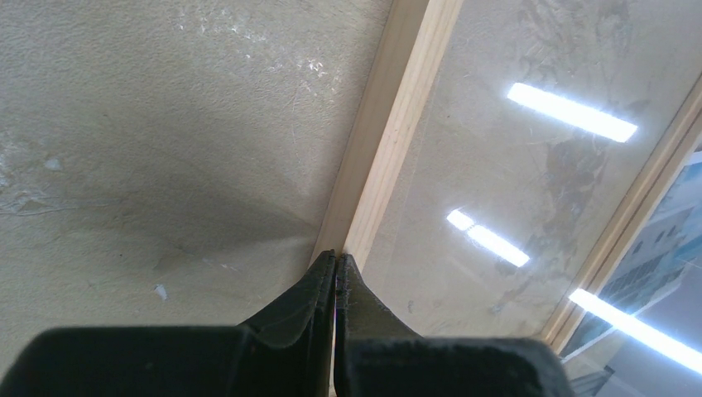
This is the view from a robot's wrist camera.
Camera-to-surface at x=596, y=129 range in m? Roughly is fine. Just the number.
0.25
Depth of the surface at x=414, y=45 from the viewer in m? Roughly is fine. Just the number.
0.13
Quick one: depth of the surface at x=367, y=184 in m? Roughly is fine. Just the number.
0.14
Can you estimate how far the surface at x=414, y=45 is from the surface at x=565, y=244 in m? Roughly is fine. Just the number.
0.26
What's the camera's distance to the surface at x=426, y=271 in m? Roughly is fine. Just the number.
0.22
